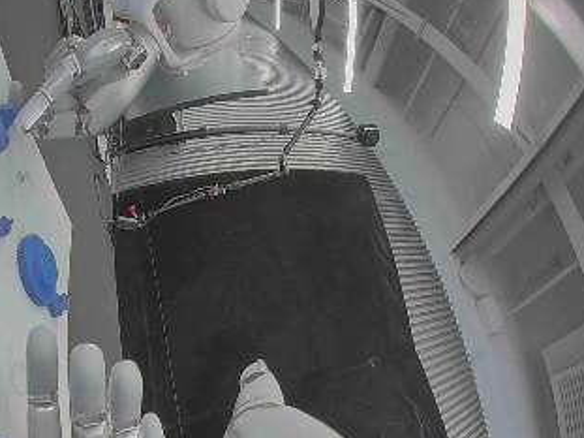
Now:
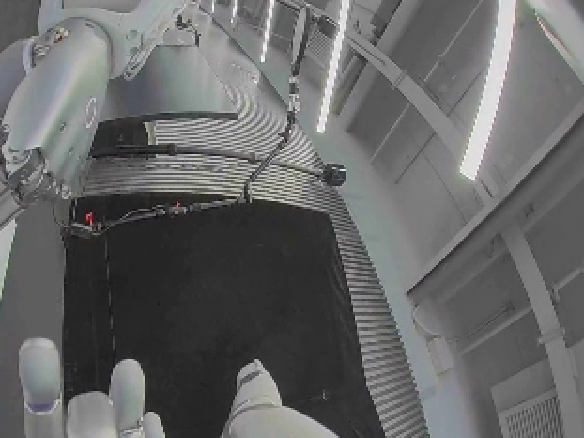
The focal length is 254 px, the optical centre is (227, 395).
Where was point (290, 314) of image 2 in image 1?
[335, 282]
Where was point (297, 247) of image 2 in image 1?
[337, 213]
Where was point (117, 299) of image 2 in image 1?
[165, 284]
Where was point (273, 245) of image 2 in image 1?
[312, 214]
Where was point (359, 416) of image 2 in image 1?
[409, 382]
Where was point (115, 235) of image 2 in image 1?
[158, 224]
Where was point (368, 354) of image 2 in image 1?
[416, 317]
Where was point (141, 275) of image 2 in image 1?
[186, 258]
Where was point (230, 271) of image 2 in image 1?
[272, 245]
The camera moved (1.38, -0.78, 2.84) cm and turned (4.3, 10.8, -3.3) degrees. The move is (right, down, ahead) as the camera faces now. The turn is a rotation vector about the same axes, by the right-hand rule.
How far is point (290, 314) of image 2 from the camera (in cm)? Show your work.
In image 1: (335, 282)
Lens distortion: too large to triangulate
Depth by eye ~ 112.7 cm
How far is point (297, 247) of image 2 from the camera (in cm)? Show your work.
In image 1: (337, 213)
Lens distortion: too large to triangulate
Depth by eye ~ 123.1 cm
